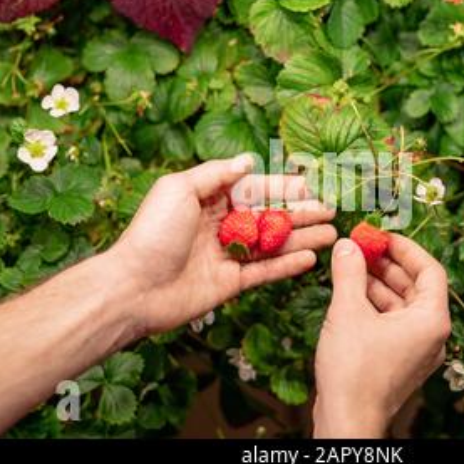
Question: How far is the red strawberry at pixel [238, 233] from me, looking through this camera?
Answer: approx. 827 millimetres

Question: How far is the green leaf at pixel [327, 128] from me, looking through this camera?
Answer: approx. 834 millimetres

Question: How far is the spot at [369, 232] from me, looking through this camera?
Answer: approx. 809 millimetres

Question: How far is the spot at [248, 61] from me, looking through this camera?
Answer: approx. 931 millimetres

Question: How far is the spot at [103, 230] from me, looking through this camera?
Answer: approx. 915 millimetres

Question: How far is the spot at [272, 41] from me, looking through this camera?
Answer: approx. 900 millimetres

